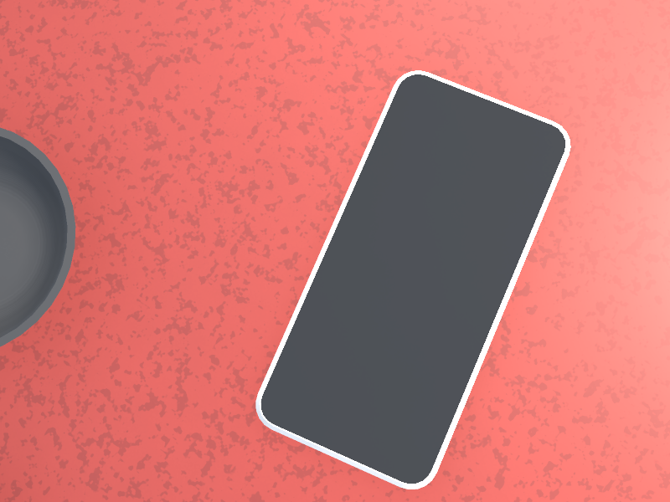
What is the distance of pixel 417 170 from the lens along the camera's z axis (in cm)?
38.5

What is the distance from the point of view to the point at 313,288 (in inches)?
15.00

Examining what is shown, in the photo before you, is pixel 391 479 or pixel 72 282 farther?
pixel 72 282

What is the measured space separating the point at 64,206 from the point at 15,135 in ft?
0.107

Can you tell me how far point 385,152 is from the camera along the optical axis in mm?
387

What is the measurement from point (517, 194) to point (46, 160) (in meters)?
0.171

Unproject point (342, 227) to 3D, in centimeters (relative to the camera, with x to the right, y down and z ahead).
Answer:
(0.3, -0.8, 38.4)

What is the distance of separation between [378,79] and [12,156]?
14.0 cm

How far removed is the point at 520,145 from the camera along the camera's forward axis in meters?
0.384

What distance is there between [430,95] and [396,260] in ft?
0.207

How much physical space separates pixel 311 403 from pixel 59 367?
0.097 m

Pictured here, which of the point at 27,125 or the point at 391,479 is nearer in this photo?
the point at 391,479

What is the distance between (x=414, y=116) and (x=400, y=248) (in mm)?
50

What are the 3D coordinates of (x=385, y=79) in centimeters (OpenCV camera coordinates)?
(1.9, -6.6, 40.0)

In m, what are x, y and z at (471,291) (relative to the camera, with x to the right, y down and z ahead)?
(0.049, 0.015, 0.377)

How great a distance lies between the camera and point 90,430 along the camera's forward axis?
387 millimetres

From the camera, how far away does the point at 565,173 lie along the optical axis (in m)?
0.389

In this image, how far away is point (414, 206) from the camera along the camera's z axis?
38.3 cm

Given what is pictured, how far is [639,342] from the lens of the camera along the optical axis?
0.377 m

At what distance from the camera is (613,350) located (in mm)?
378
